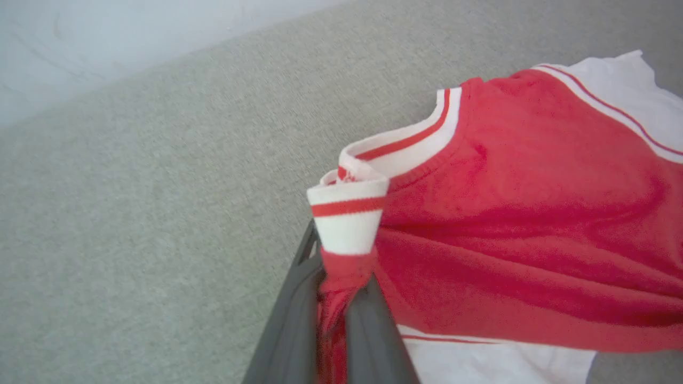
<question>In terms of distance to the camera, which is greater: the surface at (81,124) or the surface at (105,53)?</question>
<answer>The surface at (105,53).</answer>
<question>Work out how far the surface at (450,188) is from the camera's viewpoint. Answer in centimeters.</question>
<answer>Approximately 15.1 cm.</answer>
<question>Would you say the surface at (153,17) sits under 10 cm away from the camera?</question>
<answer>No.</answer>
<question>nearer the camera? the surface at (479,218) or the surface at (191,56)</question>
<answer>The surface at (479,218).</answer>
<question>Range to the surface at (403,264)? Answer in centimeters.</question>
<answer>Approximately 13.9 cm.</answer>
<question>Roughly how far is the surface at (105,53) from the surface at (479,218) in the actual scene? Answer in centimeters.</question>
<answer>Approximately 42.6 cm.</answer>
